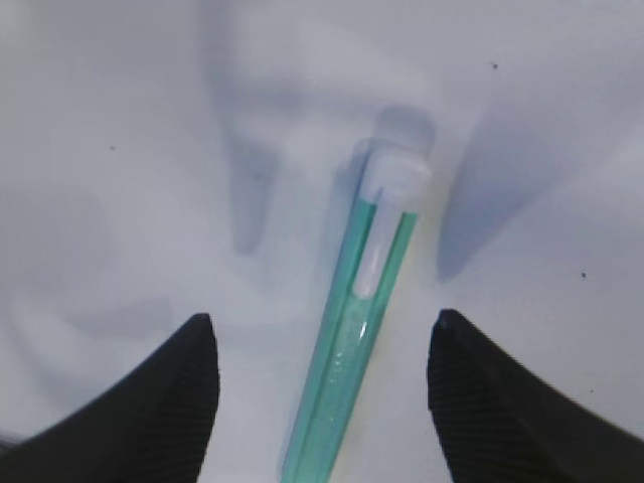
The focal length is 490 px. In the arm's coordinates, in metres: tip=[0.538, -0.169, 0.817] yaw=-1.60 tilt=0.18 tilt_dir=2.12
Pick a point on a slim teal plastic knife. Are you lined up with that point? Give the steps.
Slim teal plastic knife: at (352, 352)
Spot straight below the gripper: (325, 294)
Offset right in the picture ≈ 0.008 m
Offset up in the picture ≈ -0.017 m
Picture right, in the arm's axes = (cos(yaw), sin(yaw)) = (cos(-1.60), sin(-1.60)) = (-0.029, -1.000)
Picture up, in the arm's axes = (-sin(yaw), cos(yaw)) = (1.000, -0.029)
Move = offset right × picture right + offset up × picture up = 0.008 × (-0.029, -1.000) + (-0.017) × (1.000, -0.029) = (-0.017, -0.008) m
Goal = tip + move = (0.538, -0.169) + (-0.017, -0.008) = (0.521, -0.177) m
Distance to move = √((-0.017)² + (-0.008)²) = 0.019 m
Lined up (within 0.02 m)? 0.019 < 0.02, so yes
